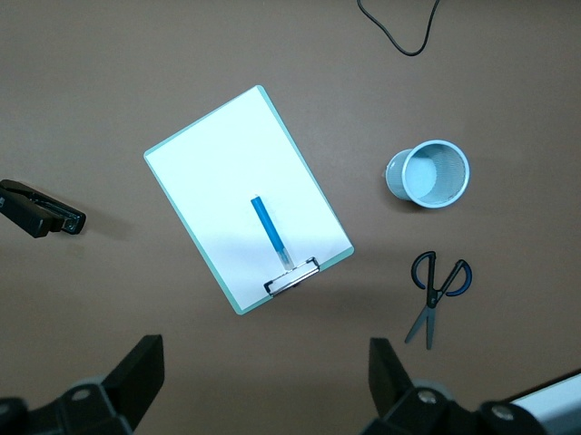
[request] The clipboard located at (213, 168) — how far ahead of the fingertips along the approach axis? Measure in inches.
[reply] 16.4 inches.
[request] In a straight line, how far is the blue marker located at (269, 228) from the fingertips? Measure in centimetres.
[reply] 39.7 centimetres.
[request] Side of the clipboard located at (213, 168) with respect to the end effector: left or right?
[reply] Left.
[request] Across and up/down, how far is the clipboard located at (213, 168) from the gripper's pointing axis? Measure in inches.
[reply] 4.4 inches to the left, 3.7 inches up.
